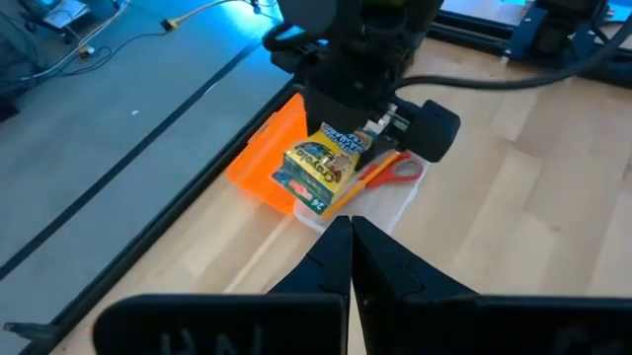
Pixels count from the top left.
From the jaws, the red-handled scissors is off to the right as seen in the photo.
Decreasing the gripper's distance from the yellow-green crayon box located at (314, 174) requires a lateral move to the left.
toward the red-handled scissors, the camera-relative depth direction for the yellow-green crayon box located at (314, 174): farther
